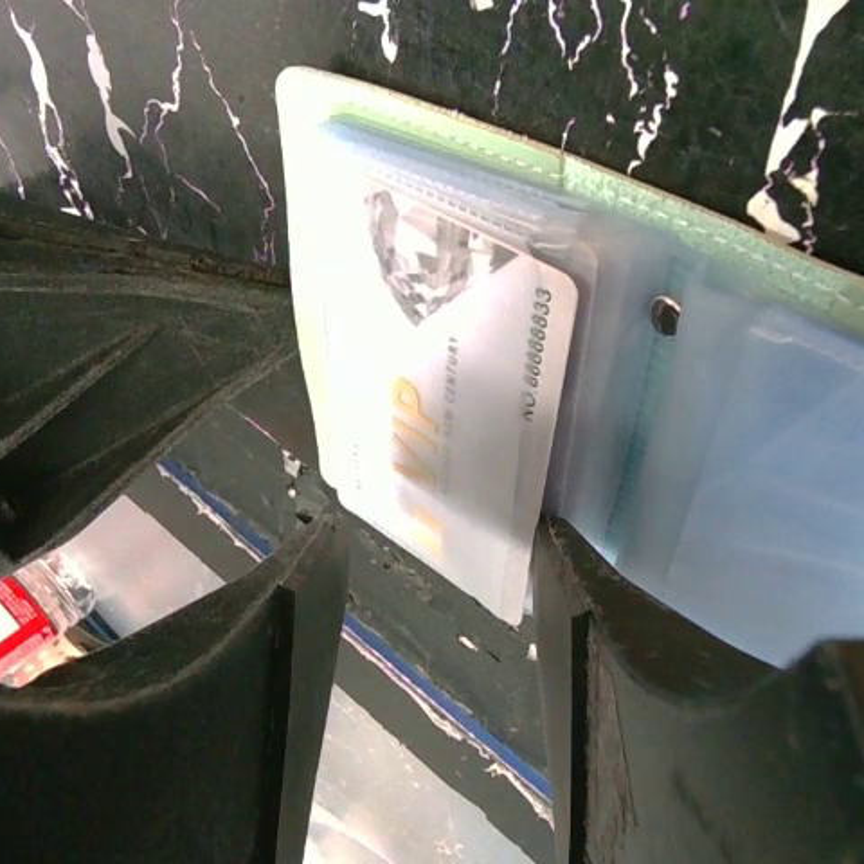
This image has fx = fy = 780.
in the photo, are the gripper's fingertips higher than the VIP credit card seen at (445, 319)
No.
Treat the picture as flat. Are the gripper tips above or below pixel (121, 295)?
In the picture, the gripper tips are below pixel (121, 295).
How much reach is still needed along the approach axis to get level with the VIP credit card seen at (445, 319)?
Looking down the gripper's axis, the fingertips are behind the VIP credit card seen at (445, 319) by 17 millimetres.
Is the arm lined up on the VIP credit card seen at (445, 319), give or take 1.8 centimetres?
no
